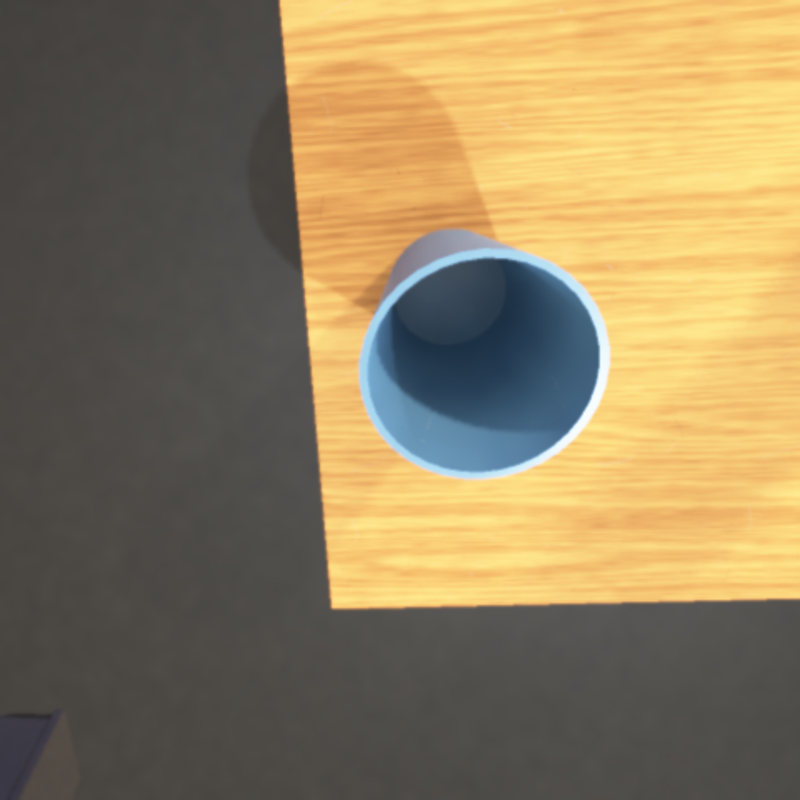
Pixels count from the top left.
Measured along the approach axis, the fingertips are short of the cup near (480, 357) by 251 mm.
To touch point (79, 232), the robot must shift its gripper 156 mm to the left, 15 mm up and 275 mm forward.
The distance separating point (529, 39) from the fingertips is 299 mm.
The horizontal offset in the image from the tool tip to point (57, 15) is 150 mm to the left.
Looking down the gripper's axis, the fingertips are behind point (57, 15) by 275 mm.
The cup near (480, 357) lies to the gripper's right.
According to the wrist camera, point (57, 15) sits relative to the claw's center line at 110 mm up.
